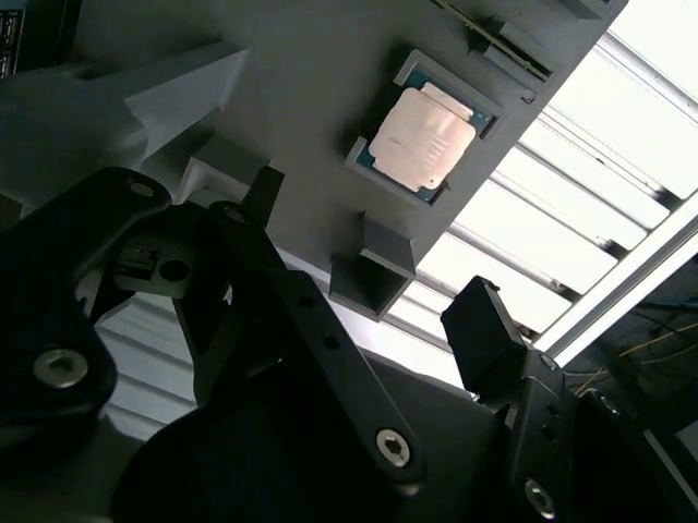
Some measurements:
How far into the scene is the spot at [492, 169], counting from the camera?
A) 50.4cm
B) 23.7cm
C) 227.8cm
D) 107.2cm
B)
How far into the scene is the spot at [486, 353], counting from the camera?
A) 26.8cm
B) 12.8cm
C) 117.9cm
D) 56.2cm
B)
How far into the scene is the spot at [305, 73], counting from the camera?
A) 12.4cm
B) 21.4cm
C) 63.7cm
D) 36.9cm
B)
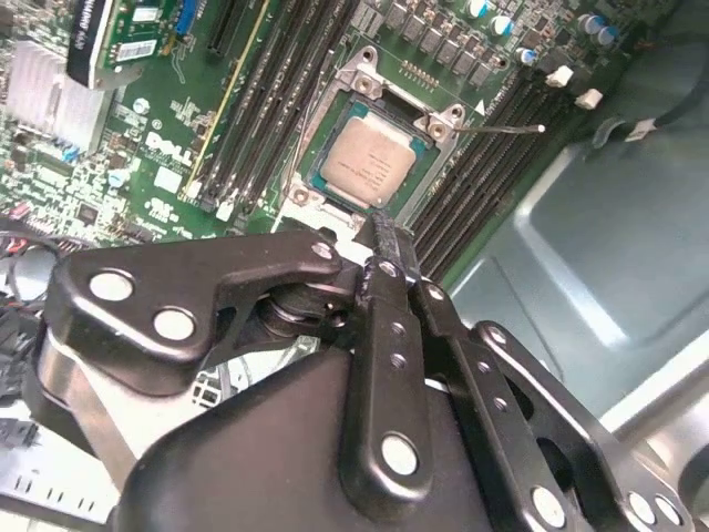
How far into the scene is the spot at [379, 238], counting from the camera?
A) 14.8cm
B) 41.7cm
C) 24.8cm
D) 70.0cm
A)
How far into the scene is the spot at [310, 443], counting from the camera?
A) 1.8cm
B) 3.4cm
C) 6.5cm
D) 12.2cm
C)
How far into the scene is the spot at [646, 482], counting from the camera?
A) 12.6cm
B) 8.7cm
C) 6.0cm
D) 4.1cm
B)
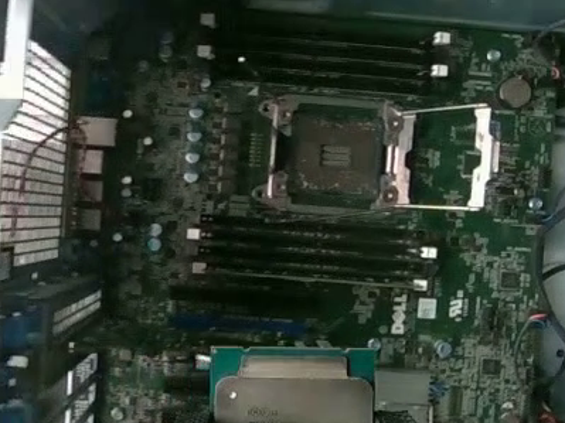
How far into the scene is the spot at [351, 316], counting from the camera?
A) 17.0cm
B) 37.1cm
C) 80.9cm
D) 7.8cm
B)
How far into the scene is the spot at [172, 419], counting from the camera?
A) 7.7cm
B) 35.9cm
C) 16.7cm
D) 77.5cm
B)
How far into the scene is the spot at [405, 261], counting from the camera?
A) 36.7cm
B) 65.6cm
A)
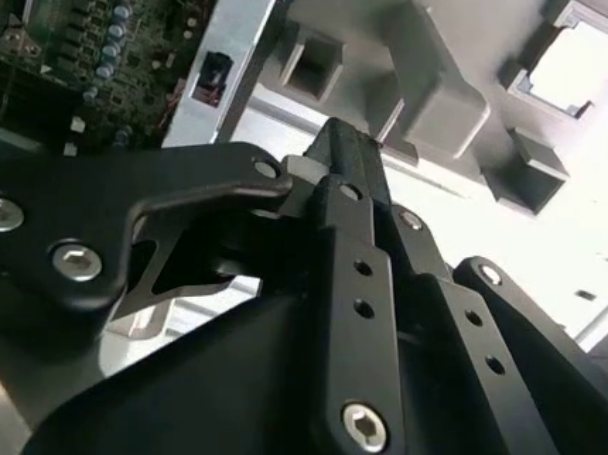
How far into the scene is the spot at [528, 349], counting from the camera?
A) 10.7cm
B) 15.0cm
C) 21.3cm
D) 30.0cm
A)
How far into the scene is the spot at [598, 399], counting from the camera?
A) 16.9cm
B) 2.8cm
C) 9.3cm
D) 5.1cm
C)
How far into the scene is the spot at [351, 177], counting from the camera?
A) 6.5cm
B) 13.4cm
B)
